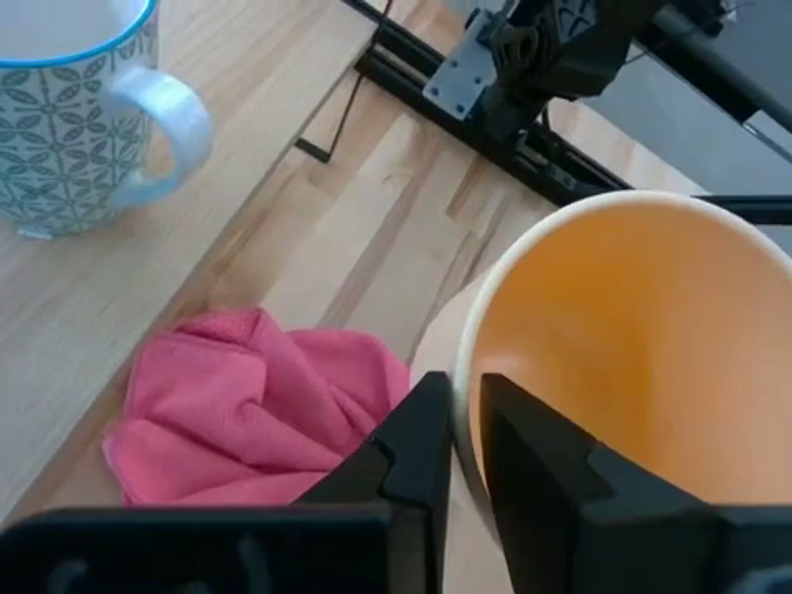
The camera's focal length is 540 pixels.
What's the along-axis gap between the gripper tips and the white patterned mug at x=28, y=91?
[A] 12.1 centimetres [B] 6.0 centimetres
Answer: [B] 6.0 centimetres
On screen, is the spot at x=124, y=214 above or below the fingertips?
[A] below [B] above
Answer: [B] above
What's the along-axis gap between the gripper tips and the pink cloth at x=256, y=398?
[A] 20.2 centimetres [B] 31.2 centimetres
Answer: [A] 20.2 centimetres
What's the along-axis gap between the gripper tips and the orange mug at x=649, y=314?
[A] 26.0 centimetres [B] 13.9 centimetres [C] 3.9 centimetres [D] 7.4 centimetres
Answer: [C] 3.9 centimetres
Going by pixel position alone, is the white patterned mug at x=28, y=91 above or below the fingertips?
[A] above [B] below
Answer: [A] above
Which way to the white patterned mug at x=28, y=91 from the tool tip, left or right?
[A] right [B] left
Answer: [B] left
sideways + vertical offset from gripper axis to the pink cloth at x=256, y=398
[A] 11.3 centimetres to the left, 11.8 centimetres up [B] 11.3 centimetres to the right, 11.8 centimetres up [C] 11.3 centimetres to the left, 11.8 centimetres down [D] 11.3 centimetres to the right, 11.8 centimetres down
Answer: [C] 11.3 centimetres to the left, 11.8 centimetres down
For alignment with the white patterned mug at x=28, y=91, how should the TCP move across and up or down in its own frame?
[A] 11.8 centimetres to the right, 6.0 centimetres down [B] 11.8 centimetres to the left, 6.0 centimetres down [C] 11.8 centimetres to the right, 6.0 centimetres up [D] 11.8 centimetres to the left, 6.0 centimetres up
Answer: [D] 11.8 centimetres to the left, 6.0 centimetres up
